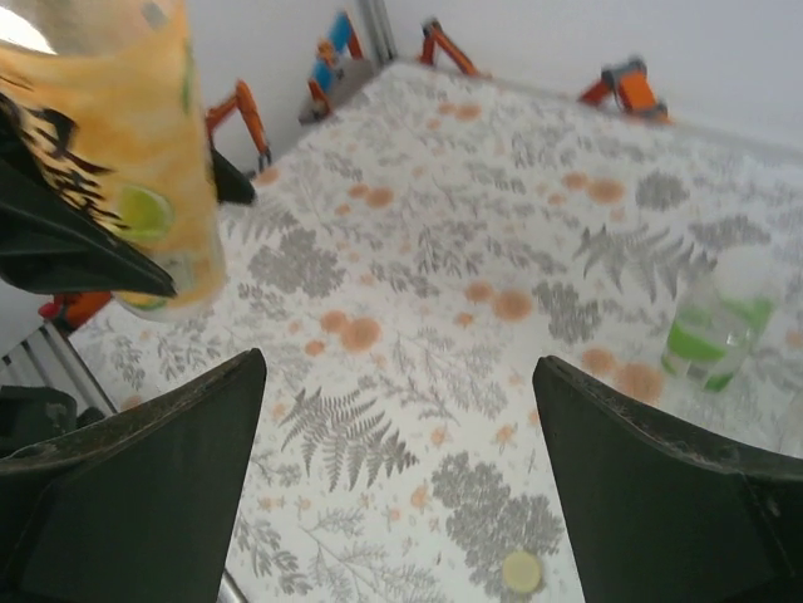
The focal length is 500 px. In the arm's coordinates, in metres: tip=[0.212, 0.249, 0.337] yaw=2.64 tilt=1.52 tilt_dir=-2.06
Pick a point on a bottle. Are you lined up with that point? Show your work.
Bottle: at (98, 87)
Going straight down, the gripper lands at: (504, 557)
Gap right in the picture ≈ -0.068 m
Gap up in the picture ≈ 0.058 m
Picture right, in the arm's axes = (cos(yaw), sin(yaw)) = (cos(2.64), sin(2.64)) = (-0.877, 0.481)
Picture up, in the arm's axes = (-sin(yaw), cos(yaw)) = (-0.481, -0.877)
Move = gap right · picture right + gap up · picture up = -0.068 · (-0.877, 0.481) + 0.058 · (-0.481, -0.877) = (0.032, -0.084) m
New position = tip + move = (0.212, 0.249) + (0.032, -0.084) = (0.244, 0.165) m
Length of the move = √(0.032² + (-0.084)²) = 0.090 m
Lined up (within 0.02 m)? 0.090 ≥ 0.02, so no
